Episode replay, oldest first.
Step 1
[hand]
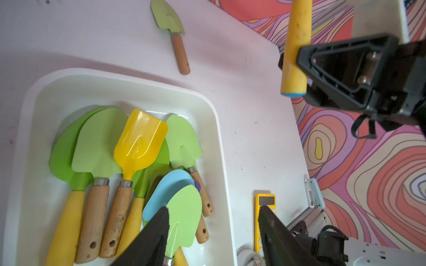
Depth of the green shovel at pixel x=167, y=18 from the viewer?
13.4 inches from the camera.

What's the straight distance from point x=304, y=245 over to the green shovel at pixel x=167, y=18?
The distance is about 25.8 inches.

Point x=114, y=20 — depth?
It's 10.9 inches away.

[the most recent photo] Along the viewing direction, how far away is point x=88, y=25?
9.8 inches.

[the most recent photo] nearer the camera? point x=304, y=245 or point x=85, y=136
The closer one is point x=85, y=136.

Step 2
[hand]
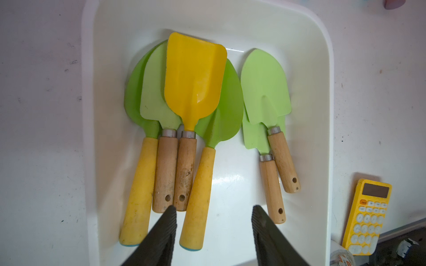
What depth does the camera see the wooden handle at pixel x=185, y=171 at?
It's 6.8 inches away.

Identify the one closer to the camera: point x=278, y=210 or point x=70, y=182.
Should be point x=70, y=182.

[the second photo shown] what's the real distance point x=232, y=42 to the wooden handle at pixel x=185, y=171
Best guess: 6.6 inches.

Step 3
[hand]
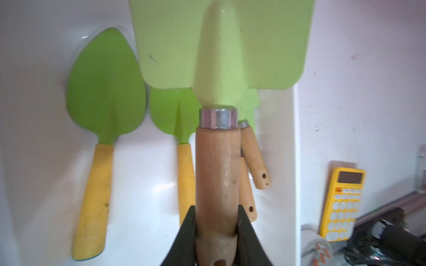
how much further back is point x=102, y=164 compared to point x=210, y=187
by 3.1 inches

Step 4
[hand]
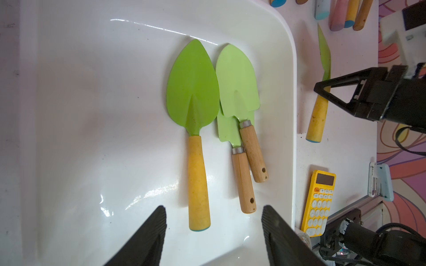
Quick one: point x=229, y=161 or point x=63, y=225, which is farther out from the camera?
Point x=229, y=161 is more distant.

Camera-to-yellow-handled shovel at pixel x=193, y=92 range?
It's about 7.6 inches away.

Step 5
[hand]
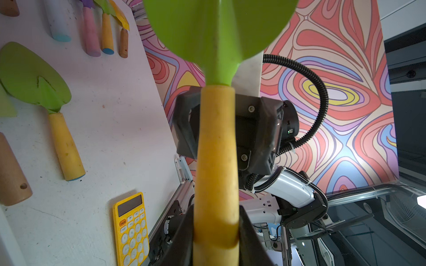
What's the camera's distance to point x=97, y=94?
Depth: 13.1 inches.

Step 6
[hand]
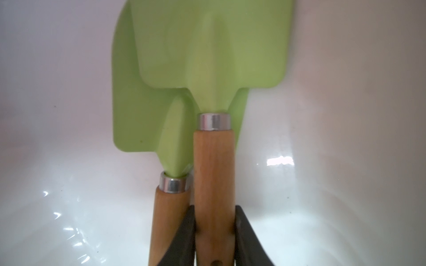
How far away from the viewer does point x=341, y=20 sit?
Maybe 2.6 inches.

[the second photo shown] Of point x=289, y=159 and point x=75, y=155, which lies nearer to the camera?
It's point x=75, y=155.

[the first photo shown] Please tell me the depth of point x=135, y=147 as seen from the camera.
Maybe 9.0 inches.

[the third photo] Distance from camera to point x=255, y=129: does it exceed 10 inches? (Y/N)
N

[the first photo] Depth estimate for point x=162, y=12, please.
About 13.4 inches.

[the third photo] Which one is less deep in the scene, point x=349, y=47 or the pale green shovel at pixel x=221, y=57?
The pale green shovel at pixel x=221, y=57 is nearer.

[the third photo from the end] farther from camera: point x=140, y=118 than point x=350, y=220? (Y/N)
N

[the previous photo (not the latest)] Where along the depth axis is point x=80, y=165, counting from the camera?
I'd estimate 9.6 inches.

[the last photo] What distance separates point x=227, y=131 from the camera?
Point x=227, y=131 sits about 2.8 inches away.

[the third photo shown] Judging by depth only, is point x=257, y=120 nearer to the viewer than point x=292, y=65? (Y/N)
N

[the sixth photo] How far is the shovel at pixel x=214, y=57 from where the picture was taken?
That's 2.7 inches.

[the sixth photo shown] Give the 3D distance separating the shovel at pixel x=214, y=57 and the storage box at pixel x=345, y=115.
Close to 2.8 inches.

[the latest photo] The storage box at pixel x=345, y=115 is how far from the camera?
It's roughly 3.0 inches from the lens.

